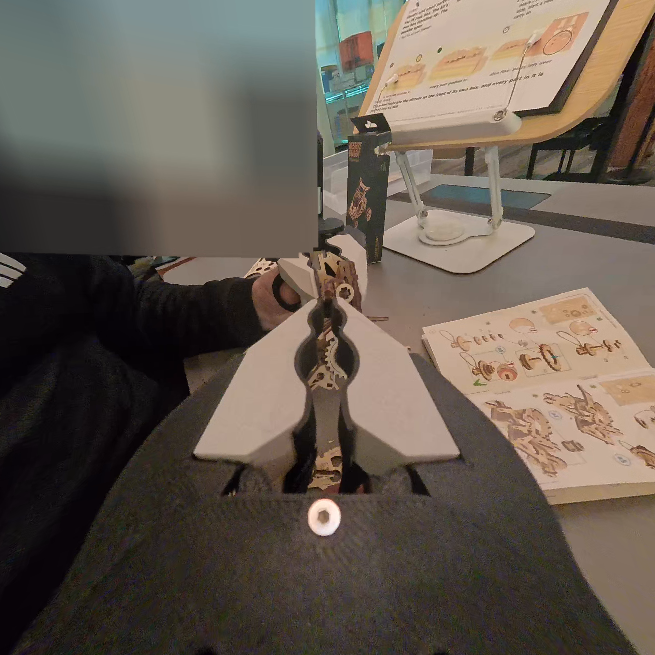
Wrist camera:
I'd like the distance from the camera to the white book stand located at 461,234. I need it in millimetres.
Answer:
around 459 millimeters
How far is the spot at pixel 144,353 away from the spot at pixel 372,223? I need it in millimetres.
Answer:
around 381 millimeters
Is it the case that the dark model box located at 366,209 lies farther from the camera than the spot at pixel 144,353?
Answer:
yes
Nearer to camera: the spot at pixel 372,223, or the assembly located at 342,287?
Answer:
the assembly located at 342,287
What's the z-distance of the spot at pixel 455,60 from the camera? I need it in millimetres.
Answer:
around 354 millimeters
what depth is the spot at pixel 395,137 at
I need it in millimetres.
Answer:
around 394 millimeters
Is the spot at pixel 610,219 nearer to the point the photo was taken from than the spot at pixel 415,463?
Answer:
no
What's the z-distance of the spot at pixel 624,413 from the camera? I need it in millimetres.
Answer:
around 204 millimeters
